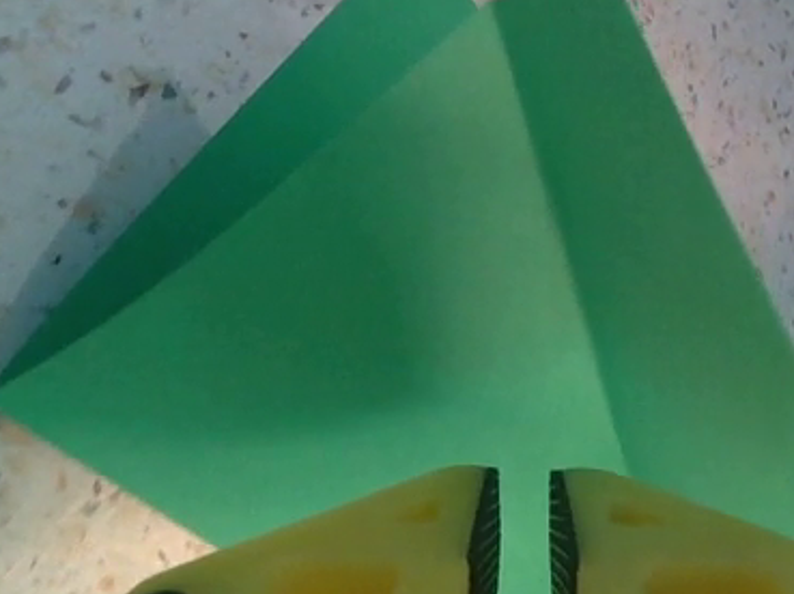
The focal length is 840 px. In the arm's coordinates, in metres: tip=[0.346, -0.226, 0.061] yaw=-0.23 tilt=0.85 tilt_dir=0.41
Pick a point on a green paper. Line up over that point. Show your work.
Green paper: at (431, 308)
Where the gripper would land: (349, 432)
Offset right in the image ≈ 0.011 m
Offset up in the image ≈ 0.017 m
Image right, in the arm's axes = (cos(yaw), sin(yaw)) = (cos(-0.23), sin(-0.23)) = (0.974, -0.228)
Image up, in the arm's axes = (-sin(yaw), cos(yaw)) = (0.228, 0.974)
Move = offset right * image right + offset up * image up = 0.011 * (0.974, -0.228) + 0.017 * (0.228, 0.974) = (0.015, 0.014) m
New position = tip + move = (0.346, -0.226) + (0.015, 0.014) = (0.361, -0.212) m
Length of the move = sqrt(0.015^2 + 0.014^2) = 0.021 m
Lined up before the move (within 0.02 m)? 0.021 >= 0.02, so no
